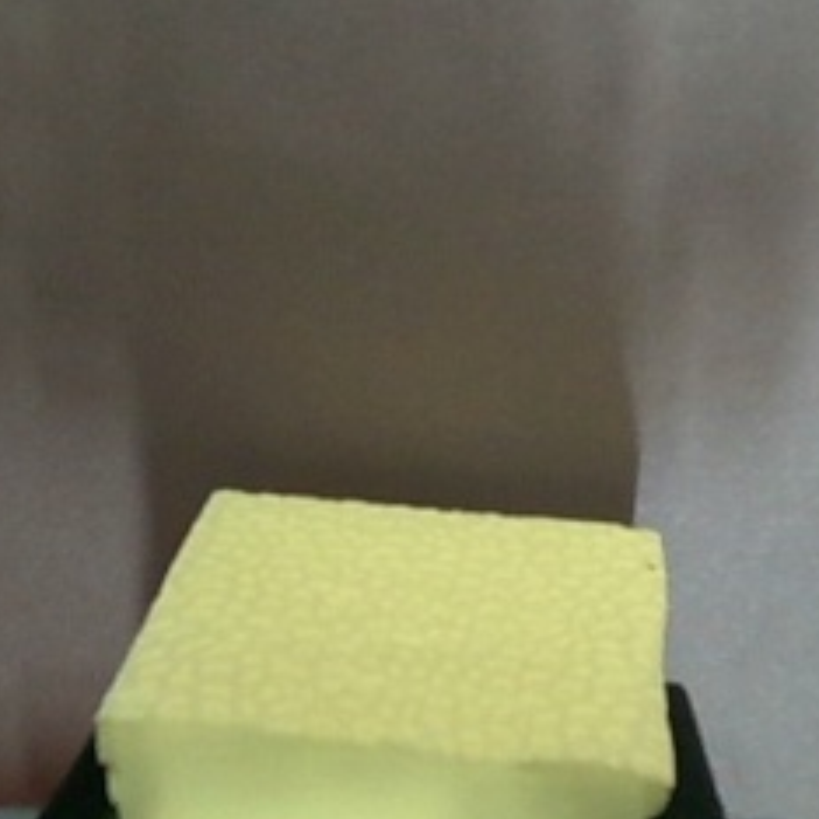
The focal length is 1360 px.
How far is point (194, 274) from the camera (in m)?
0.183
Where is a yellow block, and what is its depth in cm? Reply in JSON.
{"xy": [390, 750], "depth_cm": 11.9}
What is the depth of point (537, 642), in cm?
13.8
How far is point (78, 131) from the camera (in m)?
0.179
